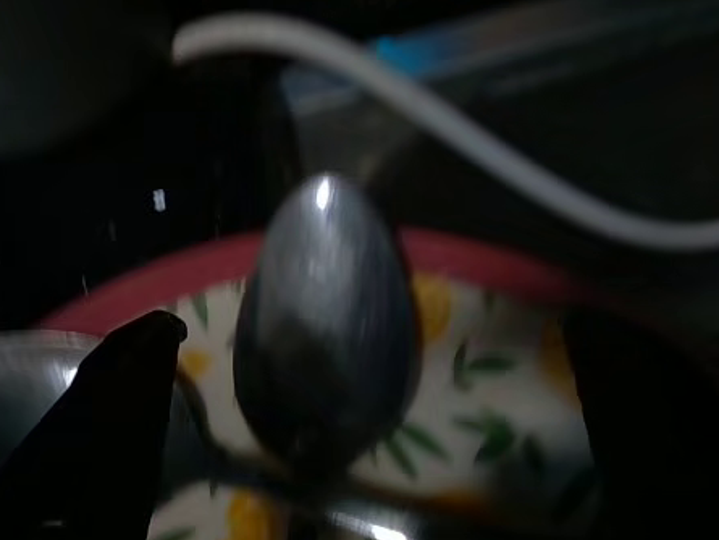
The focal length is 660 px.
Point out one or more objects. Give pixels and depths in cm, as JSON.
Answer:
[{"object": "plate", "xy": [479, 354], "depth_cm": 14.1}]

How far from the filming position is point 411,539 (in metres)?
0.127

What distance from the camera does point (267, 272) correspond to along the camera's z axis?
137mm

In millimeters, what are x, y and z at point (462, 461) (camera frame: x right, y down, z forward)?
(20, 38, 134)

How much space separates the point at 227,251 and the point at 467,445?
7.0 centimetres

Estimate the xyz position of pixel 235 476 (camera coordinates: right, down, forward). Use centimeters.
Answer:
(-2.6, 4.3, 13.8)

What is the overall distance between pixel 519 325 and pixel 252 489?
0.214 ft

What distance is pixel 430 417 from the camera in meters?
0.137

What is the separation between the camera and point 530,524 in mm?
127

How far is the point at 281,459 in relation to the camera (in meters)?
0.137

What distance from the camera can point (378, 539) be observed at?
12.8 centimetres

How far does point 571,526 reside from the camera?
126 mm

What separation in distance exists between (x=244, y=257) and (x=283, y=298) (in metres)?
0.027

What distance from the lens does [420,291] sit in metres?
0.146
